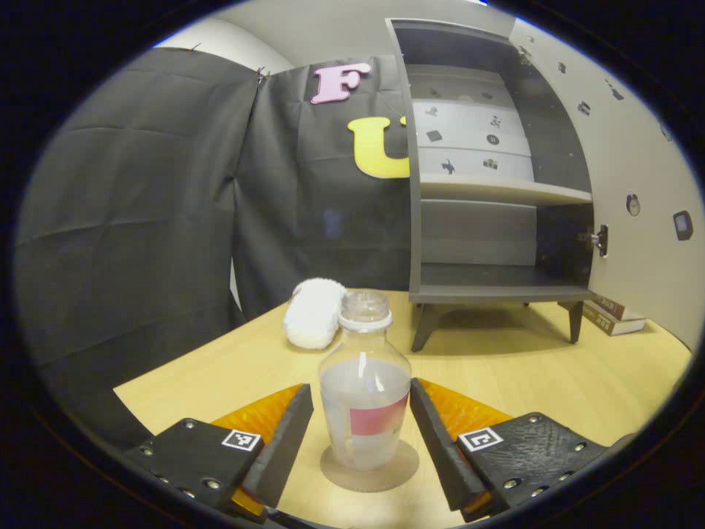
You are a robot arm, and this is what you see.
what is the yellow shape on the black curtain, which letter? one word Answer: U
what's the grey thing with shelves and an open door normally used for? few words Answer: storing things
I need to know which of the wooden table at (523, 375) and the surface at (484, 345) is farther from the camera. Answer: Farther: the surface at (484, 345)
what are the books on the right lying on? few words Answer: the wooden table
